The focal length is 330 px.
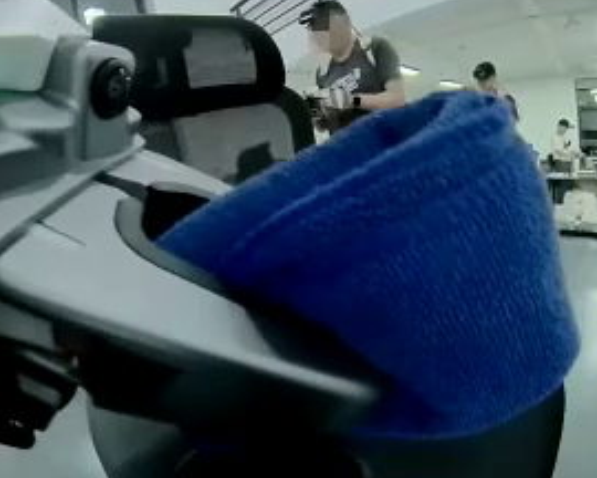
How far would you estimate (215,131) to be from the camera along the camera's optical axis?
0.589 m

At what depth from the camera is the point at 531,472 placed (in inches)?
12.09

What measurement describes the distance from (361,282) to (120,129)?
0.113 metres

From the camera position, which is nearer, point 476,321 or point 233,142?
point 476,321

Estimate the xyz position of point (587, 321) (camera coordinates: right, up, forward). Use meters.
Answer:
(1.517, -0.354, 1.380)

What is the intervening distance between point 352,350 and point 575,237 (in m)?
3.738

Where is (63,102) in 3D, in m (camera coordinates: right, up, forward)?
(-0.089, 0.056, 0.117)

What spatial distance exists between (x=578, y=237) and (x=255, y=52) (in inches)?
136.80

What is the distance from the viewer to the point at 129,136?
0.136 metres

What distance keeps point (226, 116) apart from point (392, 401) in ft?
1.972

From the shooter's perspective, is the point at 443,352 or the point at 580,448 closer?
the point at 443,352

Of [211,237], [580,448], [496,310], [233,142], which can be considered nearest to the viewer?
[496,310]

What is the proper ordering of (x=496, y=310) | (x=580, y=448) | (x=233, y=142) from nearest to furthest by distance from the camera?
(x=496, y=310), (x=233, y=142), (x=580, y=448)

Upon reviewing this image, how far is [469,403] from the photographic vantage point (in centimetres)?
9.1

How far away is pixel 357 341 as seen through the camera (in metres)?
0.095

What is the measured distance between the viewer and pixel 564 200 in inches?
124.31

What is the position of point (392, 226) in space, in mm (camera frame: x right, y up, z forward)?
(23, 3, 83)

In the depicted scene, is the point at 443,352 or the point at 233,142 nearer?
the point at 443,352

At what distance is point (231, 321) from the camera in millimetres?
92

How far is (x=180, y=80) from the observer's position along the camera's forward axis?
520mm

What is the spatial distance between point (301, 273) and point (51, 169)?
9.7cm

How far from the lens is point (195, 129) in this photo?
56.7 centimetres

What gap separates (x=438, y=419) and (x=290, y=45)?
207.40 inches
